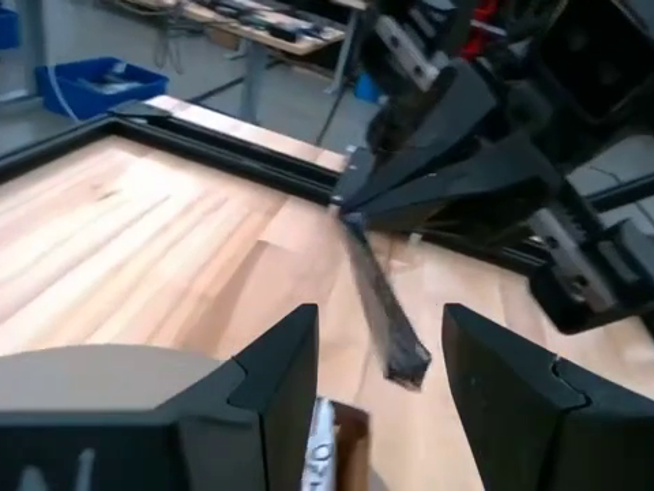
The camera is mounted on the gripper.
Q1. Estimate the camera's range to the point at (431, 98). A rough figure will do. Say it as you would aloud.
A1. Eighteen centimetres

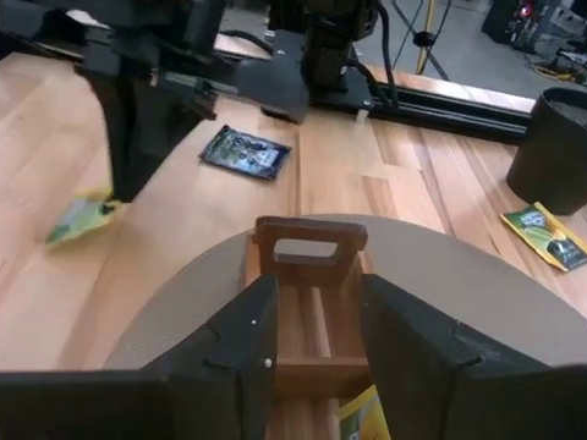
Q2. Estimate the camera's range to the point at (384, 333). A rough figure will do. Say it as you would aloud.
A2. Nine centimetres

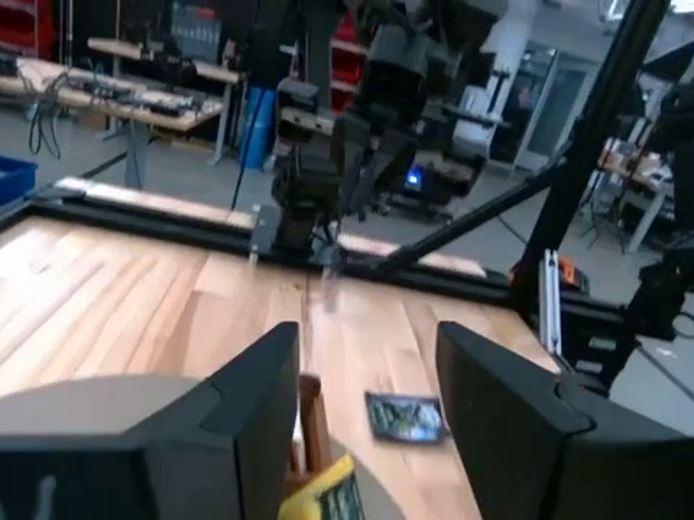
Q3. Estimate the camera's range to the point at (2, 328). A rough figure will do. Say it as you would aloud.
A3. Forty centimetres

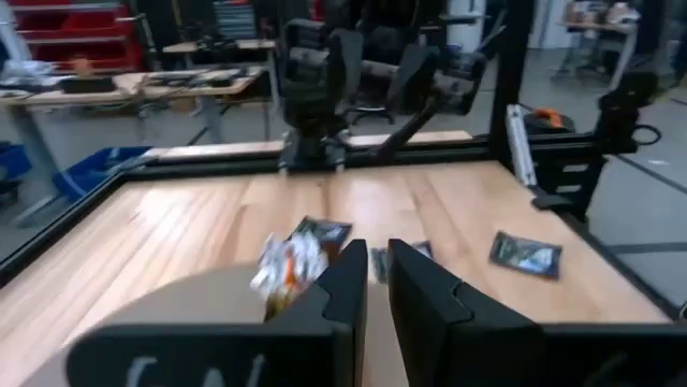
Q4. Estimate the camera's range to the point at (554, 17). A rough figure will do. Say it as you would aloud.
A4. Four hundred fifty-five centimetres

